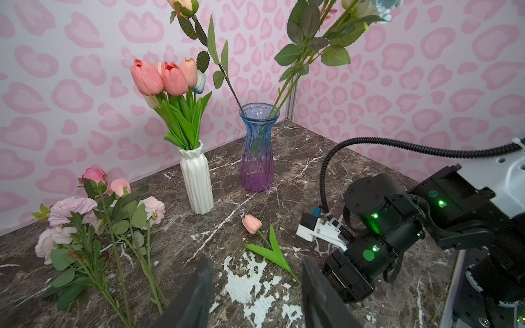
Q1. If you flipped this picture across its horizontal axis, on which side of the blue vase located at x=257, y=154 would the ruffled pink flower located at x=73, y=204 be: left or right?
A1. left

Q2. If the photo were rotated 360 degrees, which side would the ruffled pink flower located at x=73, y=204 end up on, left or right?
A2. left

